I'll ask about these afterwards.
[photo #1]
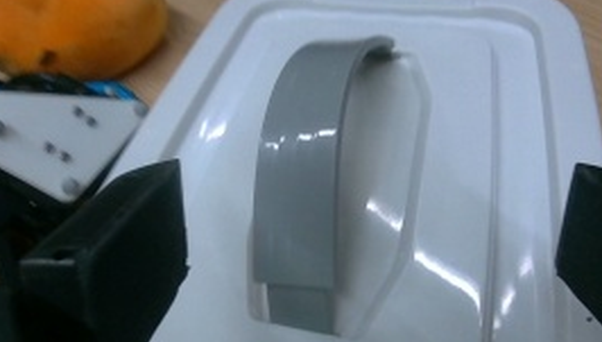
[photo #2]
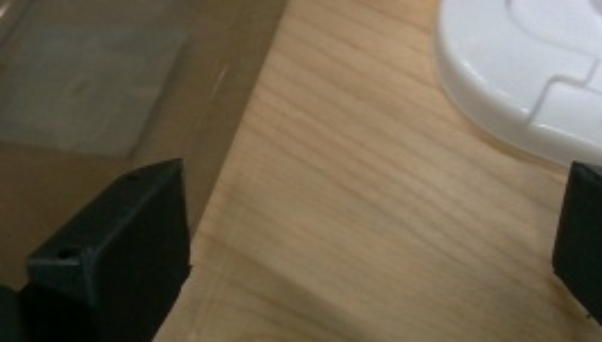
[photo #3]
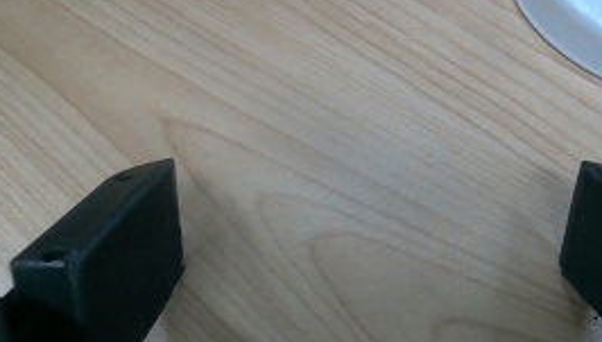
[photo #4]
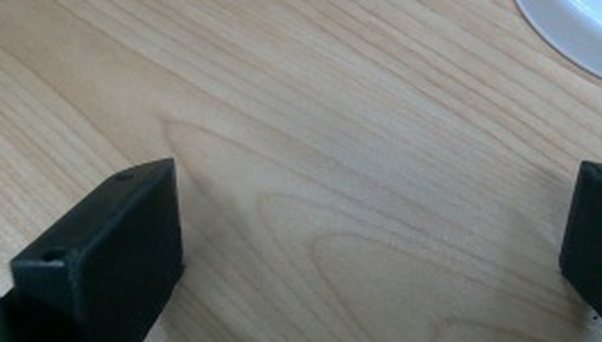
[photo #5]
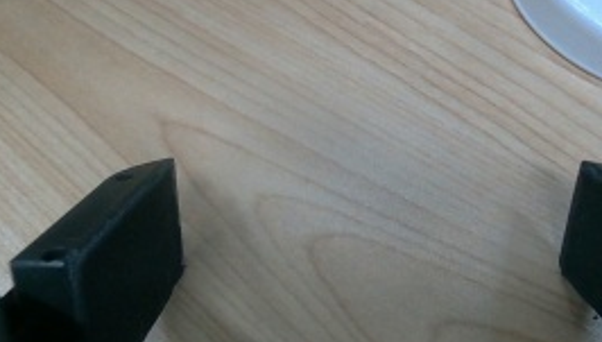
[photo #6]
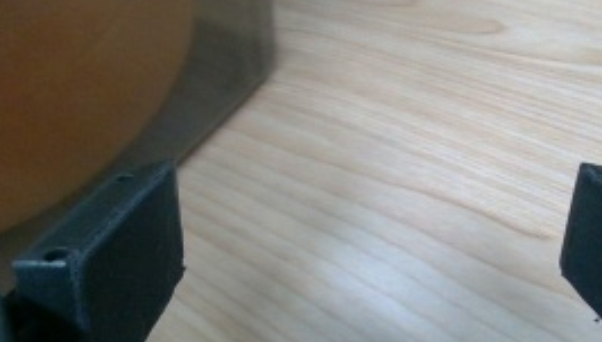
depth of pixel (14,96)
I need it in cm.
Estimated at 12.2 cm.
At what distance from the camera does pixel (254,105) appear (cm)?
It's roughly 19.7 cm from the lens.
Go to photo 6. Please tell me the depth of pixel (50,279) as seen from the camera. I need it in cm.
6.3 cm from the camera.
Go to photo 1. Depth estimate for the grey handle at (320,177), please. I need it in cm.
13.4 cm.
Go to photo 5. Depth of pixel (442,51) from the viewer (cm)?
Pixel (442,51) sits about 12.6 cm away.
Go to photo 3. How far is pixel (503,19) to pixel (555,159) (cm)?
Best guess: 4.4 cm.
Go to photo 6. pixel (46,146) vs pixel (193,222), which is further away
Pixel (193,222) is farther.
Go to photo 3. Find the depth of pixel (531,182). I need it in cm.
Maybe 10.7 cm.
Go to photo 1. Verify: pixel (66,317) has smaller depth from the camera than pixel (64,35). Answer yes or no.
Yes
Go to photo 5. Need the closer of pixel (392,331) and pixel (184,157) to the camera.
Pretty sure it's pixel (392,331).
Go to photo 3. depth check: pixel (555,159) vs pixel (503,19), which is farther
I think pixel (503,19).
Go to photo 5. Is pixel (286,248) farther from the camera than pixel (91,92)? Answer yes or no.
No
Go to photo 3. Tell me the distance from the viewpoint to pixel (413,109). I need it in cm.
It's 11.8 cm away.
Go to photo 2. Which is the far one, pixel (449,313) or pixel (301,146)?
Pixel (301,146) is further away.
